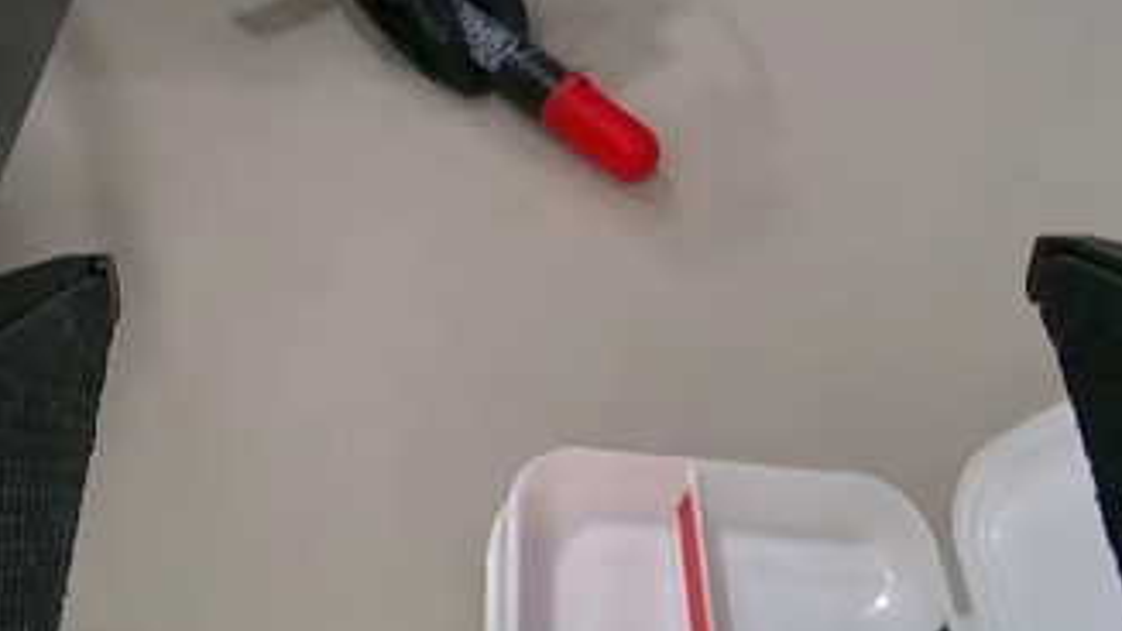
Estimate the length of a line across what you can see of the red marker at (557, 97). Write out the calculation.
Physical size ≈ 7.0 cm
Endpoints: (459, 24), (654, 170)
Size in the image = √((654 − 459)² + (170 − 24)²) = 244 px
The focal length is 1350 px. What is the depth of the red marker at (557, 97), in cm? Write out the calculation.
Depth = focal length × physical size ÷ size in the image = 1350 × 7.0 ÷ 244 = 38.7 cm
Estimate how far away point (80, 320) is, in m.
0.096
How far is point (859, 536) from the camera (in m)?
0.288
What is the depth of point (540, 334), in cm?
32.6
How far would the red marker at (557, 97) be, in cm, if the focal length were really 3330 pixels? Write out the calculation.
Depth = focal length × physical size ÷ size in the image = 3330 × 7.0 ÷ 244 = 95.5 cm
